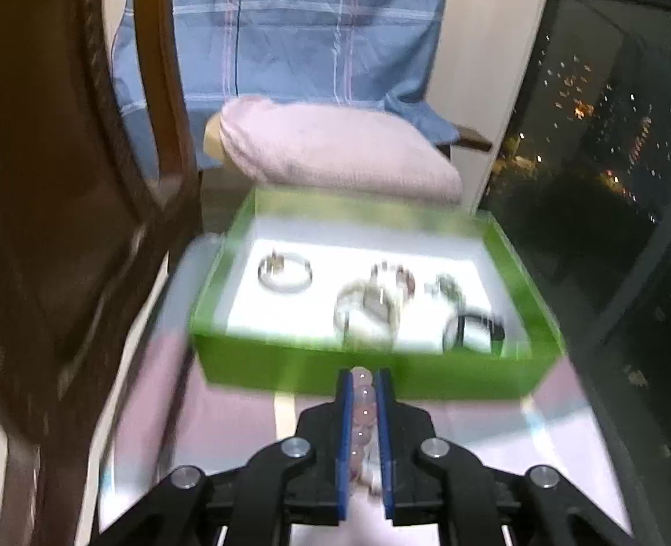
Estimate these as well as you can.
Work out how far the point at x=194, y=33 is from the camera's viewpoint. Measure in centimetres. 76.0 centimeters.
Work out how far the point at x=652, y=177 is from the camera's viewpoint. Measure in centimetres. 55.5 centimeters.
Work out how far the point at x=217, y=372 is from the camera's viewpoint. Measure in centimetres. 24.3 centimeters.
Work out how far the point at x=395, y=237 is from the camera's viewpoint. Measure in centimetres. 39.9 centimeters.
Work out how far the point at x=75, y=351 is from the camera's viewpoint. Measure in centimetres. 15.2 centimeters.
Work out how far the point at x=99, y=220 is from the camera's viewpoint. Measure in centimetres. 18.8 centimeters.
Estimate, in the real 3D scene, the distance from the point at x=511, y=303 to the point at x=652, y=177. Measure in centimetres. 66.0 centimeters.
